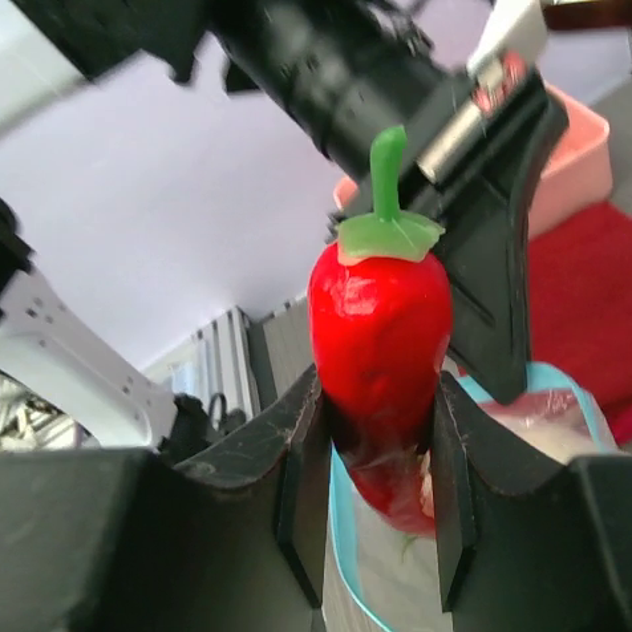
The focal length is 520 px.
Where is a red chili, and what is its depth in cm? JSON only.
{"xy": [381, 317], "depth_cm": 10.0}
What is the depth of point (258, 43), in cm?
21.3
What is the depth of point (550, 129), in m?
0.189
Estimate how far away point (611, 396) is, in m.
0.404
